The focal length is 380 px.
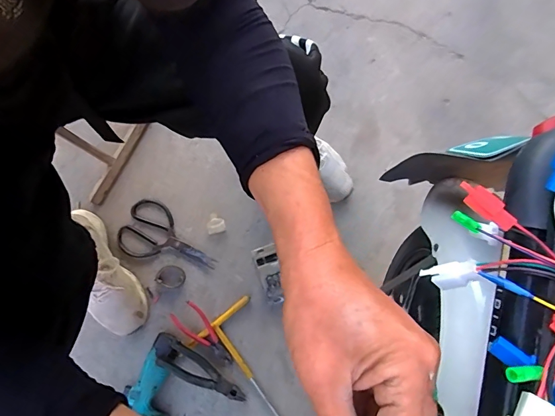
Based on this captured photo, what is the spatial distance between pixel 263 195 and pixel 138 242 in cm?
61.0

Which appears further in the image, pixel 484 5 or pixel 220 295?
pixel 484 5

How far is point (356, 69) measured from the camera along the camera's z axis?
0.885 metres

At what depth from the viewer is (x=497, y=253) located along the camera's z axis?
438 millimetres

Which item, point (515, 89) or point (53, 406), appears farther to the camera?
point (515, 89)

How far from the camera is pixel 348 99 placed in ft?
2.865

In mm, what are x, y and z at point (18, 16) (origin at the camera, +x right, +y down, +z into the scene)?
(-187, -139, 272)

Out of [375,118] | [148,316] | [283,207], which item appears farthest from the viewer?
[375,118]

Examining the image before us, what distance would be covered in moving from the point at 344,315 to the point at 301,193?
80 millimetres

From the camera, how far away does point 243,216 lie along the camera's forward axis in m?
0.821

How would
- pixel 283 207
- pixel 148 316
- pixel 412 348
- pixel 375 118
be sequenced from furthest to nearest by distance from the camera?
pixel 375 118
pixel 148 316
pixel 283 207
pixel 412 348

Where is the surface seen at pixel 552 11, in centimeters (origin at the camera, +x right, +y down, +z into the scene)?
(65.8, -47.0, 88.9)

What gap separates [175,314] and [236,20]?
62.0cm

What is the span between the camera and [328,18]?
0.891 meters

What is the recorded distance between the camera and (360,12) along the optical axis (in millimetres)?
888

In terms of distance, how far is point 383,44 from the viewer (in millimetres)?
883

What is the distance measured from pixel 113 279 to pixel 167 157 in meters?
0.278

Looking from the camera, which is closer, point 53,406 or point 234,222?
point 53,406

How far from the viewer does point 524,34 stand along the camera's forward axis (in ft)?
2.909

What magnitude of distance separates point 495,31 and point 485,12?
0.056 metres

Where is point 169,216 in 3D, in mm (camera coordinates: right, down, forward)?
(-230, 18, 806)

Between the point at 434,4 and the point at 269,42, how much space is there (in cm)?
81.8

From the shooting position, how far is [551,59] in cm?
87.6
